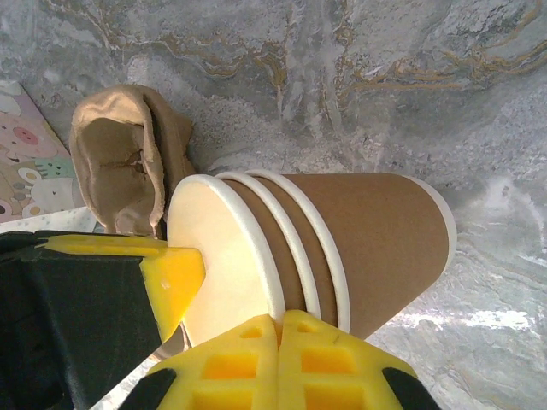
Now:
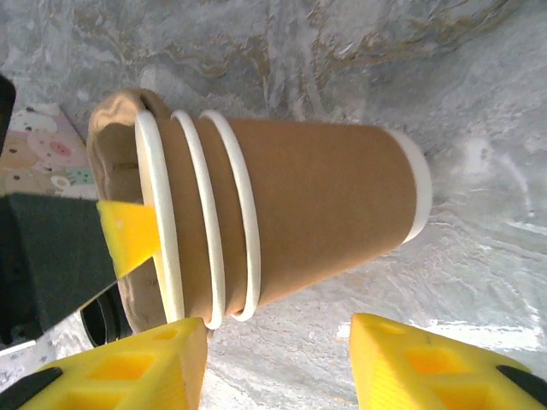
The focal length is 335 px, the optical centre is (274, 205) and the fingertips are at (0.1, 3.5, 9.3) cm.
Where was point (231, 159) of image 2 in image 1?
[313, 223]
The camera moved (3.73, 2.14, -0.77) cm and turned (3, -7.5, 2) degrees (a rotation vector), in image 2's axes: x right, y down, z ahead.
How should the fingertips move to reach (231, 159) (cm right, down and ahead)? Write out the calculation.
In image 1: (313, 223)
Lens distortion: small
Without the rotation = (313, 223) rotated by (-3, 7.5, -2) degrees = (360, 239)
Shift in x = 360 − 231 = 129 px
Pixels from centre = 360 − 274 = 86 px
Depth = (focal length × move right − pixels from centre × move ahead) / shift = (335 × 3.73 − 86 × (-0.77)) / 129 = (1249.55 − (-66.22)) / 129 = 1315.77 / 129 = 10.2 cm
Right of the camera = (x − centre x) × depth / focal length = (231 − 274) × 10.2 / 335 = -1.3 cm
Down from the camera = (y − centre y) × depth / focal length = (159 − 205) × 10.2 / 335 = -1.4 cm
Offset = (right, down, depth) − fingertips = (-1.3, -1.4, 10.2) − (0.1, 3.5, 9.3) = (-1.4, -4.9, 0.9) cm
Is that point where the fingertips would close? no
